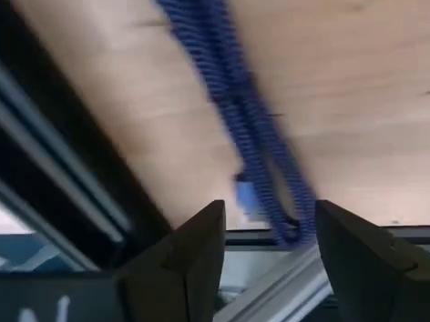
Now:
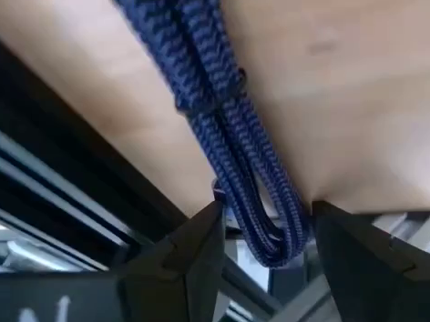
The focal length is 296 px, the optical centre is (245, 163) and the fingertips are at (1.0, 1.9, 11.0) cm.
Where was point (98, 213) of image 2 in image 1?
[107, 206]
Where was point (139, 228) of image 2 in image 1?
[139, 228]
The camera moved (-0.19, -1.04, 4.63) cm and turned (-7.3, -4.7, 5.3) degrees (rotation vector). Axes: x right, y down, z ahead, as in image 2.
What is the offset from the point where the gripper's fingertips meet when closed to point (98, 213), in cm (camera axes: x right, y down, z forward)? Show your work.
Match in image 1: (107, 206)
Lens distortion: small
Without the rotation = (107, 206) rotated by (7.3, 4.7, -5.3) degrees = (140, 178)
Parallax in x = 140 − 98 = 42 px
Pixels from centre = 140 − 245 = -105 px
Depth = (focal length × move right − pixels from centre × move ahead) / parallax = (296 × (-0.19) − (-105) × 4.63) / 42 = (-56.24 − (-486.15)) / 42 = 429.91 / 42 = 10.2 cm
Right of the camera = (x − centre x) × depth / focal length = (98 − 245) × 10.2 / 296 = -5.1 cm
Down from the camera = (y − centre y) × depth / focal length = (213 − 163) × 10.2 / 296 = 1.7 cm
From the fingertips = (right, down, depth) − fingertips = (-5.1, 1.7, 10.2) − (1.0, 1.9, 11.0) = (-6.1, -0.2, -0.8) cm
Between the fingers? no
